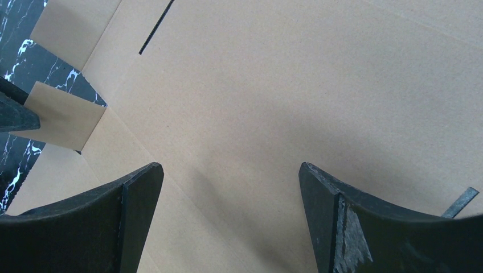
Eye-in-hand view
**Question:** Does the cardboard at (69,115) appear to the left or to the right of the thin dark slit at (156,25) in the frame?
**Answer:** left

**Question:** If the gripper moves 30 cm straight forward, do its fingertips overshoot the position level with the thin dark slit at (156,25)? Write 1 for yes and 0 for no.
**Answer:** 1

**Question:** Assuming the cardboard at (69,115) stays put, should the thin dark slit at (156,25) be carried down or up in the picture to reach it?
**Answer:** down

